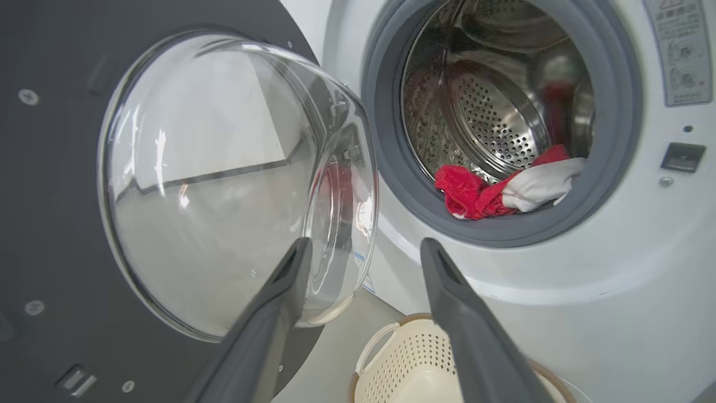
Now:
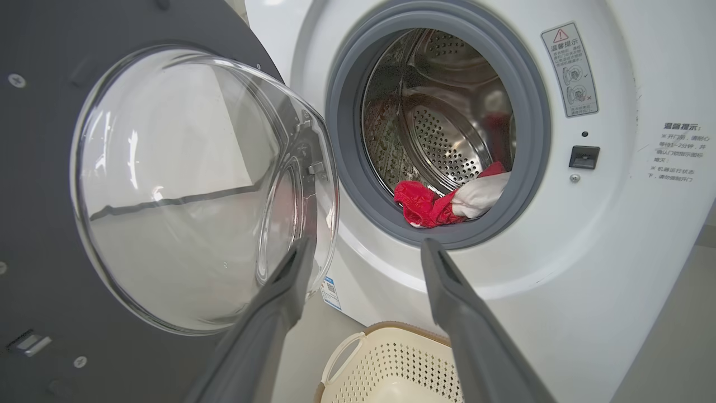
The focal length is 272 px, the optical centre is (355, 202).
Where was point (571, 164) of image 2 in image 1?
[664, 165]
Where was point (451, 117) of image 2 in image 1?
[502, 86]
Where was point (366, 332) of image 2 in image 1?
[400, 323]
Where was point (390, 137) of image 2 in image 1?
[430, 111]
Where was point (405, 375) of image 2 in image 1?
[439, 364]
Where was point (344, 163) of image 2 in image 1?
[380, 146]
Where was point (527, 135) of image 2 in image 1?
[611, 125]
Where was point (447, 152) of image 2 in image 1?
[496, 127]
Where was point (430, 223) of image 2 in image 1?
[475, 214]
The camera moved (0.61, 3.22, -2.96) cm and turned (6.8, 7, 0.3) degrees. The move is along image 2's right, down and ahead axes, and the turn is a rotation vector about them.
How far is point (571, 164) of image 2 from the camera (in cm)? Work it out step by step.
Same point in image 1: (664, 165)
Lens distortion: too large to triangulate
Depth by eye ~ 26.3 cm
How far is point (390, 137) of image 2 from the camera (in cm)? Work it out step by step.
Same point in image 1: (430, 111)
Lens distortion: small
With the camera's turn undone = (430, 111) rotated by (-6.8, -7, -0.3) degrees = (393, 147)
Parallax in y = 147 - 137 = 10 px
Pixels from centre = 147 - 202 = -55 px
Depth = (focal length * move down - pixels from centre * move ahead) / parallax = (272 * 3.22 - (-55) * (-2.96)) / 10 = (875.84 - 162.8) / 10 = 713.04 / 10 = 71.3 cm
